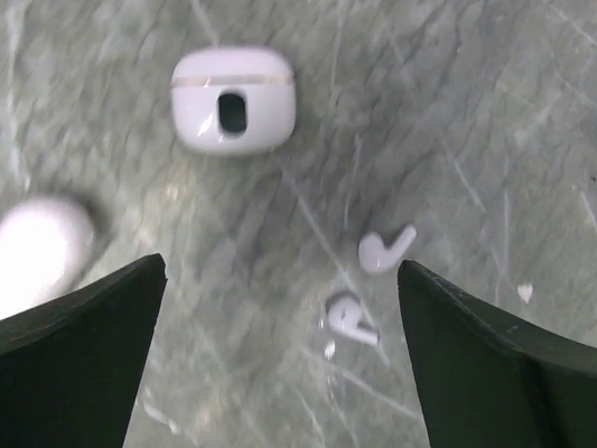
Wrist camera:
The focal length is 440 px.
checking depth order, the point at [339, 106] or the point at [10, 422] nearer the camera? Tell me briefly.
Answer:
Looks like the point at [10, 422].
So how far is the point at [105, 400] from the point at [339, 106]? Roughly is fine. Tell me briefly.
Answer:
6 in or so.
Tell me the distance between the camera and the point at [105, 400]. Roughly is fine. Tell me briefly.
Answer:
Close to 4 in.
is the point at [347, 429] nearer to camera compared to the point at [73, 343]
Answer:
no
